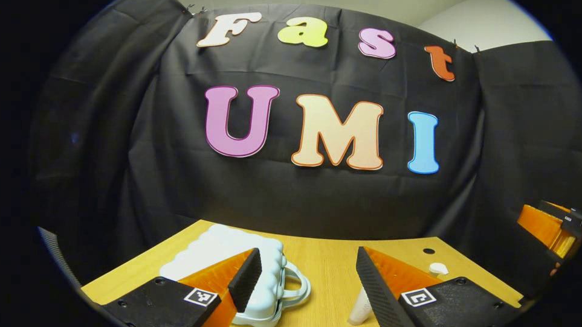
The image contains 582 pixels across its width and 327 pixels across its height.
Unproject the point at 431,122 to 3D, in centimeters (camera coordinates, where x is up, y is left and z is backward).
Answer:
(17.4, -50.0, -54.5)

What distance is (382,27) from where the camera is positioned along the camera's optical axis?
0.546m

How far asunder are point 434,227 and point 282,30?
42.15 inches

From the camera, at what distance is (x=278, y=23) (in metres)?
0.575

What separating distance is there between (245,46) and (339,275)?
35.40 inches

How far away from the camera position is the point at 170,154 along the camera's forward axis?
635mm

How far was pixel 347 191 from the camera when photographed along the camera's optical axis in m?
0.580

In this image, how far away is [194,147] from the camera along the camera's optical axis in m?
0.620

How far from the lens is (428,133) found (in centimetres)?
54.9

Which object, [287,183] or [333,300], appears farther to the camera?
[287,183]

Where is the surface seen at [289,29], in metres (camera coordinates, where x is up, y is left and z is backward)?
(0.582, 0.024, -0.575)

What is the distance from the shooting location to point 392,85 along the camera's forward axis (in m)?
0.555

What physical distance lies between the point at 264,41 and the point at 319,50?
20.8cm

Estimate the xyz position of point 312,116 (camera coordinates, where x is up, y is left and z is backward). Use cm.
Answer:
(16.4, -6.3, -57.6)

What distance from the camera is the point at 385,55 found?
1.805 feet

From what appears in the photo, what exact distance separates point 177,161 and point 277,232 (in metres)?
0.465

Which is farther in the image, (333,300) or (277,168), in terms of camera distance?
(277,168)

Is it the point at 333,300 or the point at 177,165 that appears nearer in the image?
the point at 333,300

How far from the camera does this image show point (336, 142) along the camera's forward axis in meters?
0.573

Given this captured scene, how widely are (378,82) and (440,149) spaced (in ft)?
1.174

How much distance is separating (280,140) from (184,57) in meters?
0.600
